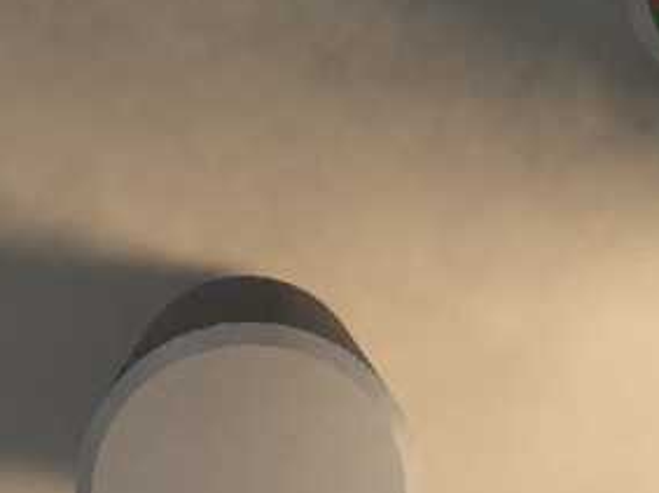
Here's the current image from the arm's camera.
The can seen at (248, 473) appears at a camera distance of 201 millimetres.
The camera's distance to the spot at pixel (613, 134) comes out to 316 millimetres.
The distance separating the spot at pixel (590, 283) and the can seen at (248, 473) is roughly 157 millimetres.
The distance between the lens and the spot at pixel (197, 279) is 308 millimetres.
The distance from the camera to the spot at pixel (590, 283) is 319 millimetres.
